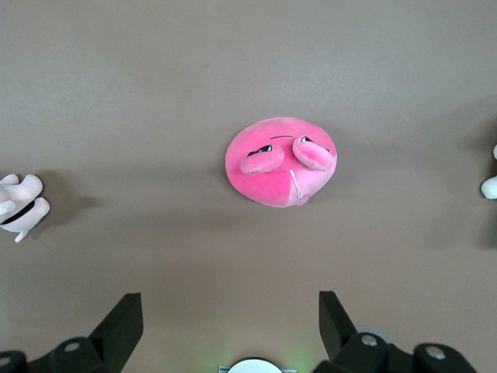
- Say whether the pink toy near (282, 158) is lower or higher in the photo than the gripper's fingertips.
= Higher
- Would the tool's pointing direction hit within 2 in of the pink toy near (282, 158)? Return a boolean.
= False
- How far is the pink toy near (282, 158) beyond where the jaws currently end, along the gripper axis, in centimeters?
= 24.9
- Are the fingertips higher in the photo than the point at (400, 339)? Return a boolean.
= True
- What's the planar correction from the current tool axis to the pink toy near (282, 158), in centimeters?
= right: 5.6, up: 7.0
